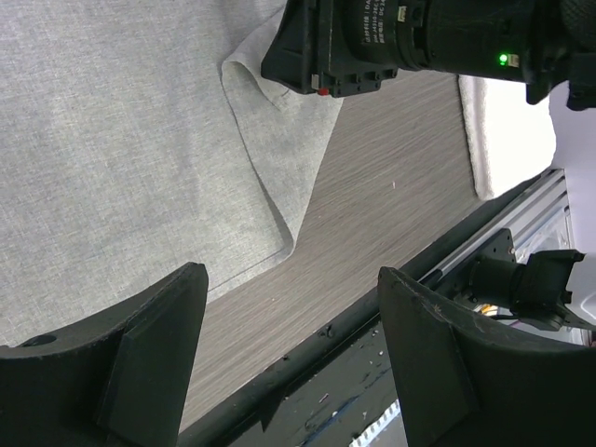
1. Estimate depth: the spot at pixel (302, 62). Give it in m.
approximately 0.243m
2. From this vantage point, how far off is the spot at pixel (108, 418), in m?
approximately 0.072m
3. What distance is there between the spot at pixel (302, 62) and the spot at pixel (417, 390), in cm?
approximately 21.2cm
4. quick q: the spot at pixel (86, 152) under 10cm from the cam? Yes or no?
no
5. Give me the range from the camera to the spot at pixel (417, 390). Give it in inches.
approximately 4.0in
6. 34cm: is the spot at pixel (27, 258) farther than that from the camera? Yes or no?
no
